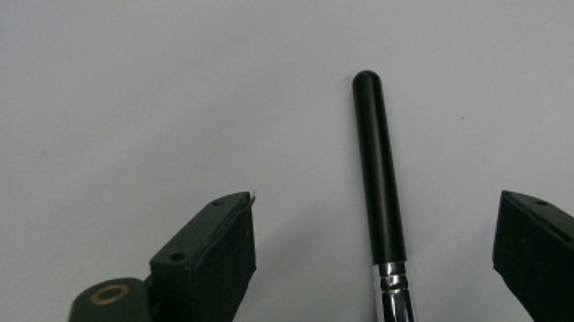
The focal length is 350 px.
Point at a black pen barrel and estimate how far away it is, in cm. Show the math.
Location: (370, 111)
Opposite edges: (367, 71), (389, 261)
Size in pixels = sqrt((389 - 367)**2 + (261 - 71)**2) = 191 px
True size ~ 7.4 cm
Depth = focal length * true size / size in pixels = 350 * 7.4 / 191 = 13.6 cm
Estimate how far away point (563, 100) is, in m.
0.147
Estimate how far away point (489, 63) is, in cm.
15.0
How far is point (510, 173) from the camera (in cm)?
13.8
